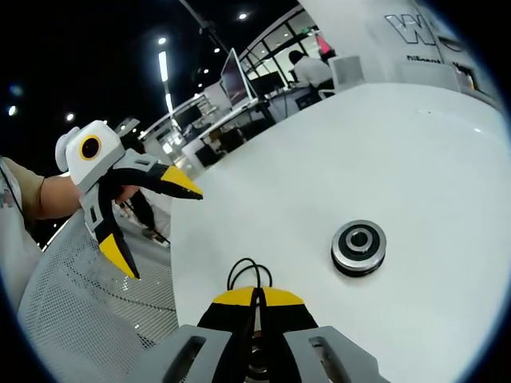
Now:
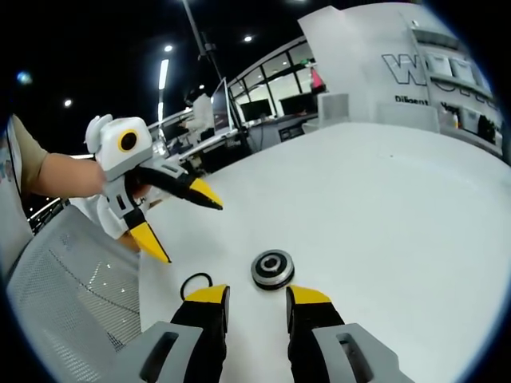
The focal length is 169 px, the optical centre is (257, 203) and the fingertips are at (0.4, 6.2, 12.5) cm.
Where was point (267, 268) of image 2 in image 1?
[355, 246]
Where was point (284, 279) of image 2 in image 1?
[375, 262]
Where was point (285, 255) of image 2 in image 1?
[375, 229]
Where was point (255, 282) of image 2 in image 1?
[336, 266]
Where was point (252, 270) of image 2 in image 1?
[334, 249]
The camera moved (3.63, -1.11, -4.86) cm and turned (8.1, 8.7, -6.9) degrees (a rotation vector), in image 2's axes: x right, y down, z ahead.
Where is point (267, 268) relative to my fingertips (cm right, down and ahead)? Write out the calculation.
Same point in image 1: (355, 246)
Lens distortion: too large to triangulate
Depth ≈ 15.0 cm
Right of the camera ≈ 1.0 cm
Down from the camera ≈ 6.1 cm
Offset = (right, down, depth) - fingertips = (1.0, 6.1, 15.0) - (0.4, 6.2, 12.5) = (0.6, -0.1, 2.5) cm
Would closing now pinch that exact spot? no
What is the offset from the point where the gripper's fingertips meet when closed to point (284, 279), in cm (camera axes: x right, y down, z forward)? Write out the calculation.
Same point in image 1: (375, 262)
Lens distortion: too large to triangulate
Depth ≈ 14.0 cm
Right of the camera ≈ 2.4 cm
Down from the camera ≈ 6.8 cm
Offset = (right, down, depth) - fingertips = (2.4, 6.8, 14.0) - (0.4, 6.2, 12.5) = (2.0, 0.6, 1.5) cm
Would closing now pinch that exact spot? maybe
